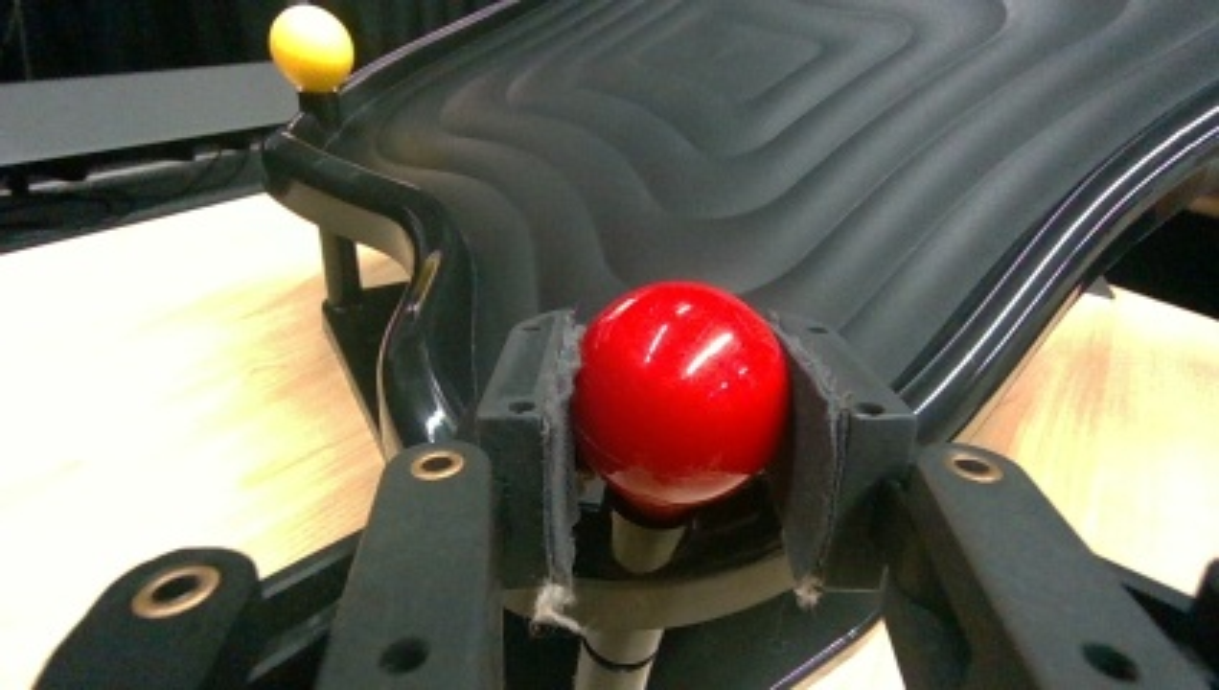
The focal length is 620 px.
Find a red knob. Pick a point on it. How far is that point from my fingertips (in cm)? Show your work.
Where the fingertips would meet: at (666, 381), depth ≈ 11.2 cm
Red knob: at (682, 392), depth ≈ 8.3 cm
Ahead = object depth - fingertip depth = 8.3 - 11.2 = -2.9 cm
Right of the fingertips ≈ -0.1 cm
Down from the fingertips ≈ 0.0 cm
Total distance = √(ahead² + right² + down²) = √((-2.9)² + (-0.1)² + 0.0²) = 2.9 cm
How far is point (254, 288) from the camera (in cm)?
34.6
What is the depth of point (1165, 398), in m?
0.36
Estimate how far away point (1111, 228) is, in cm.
15.1
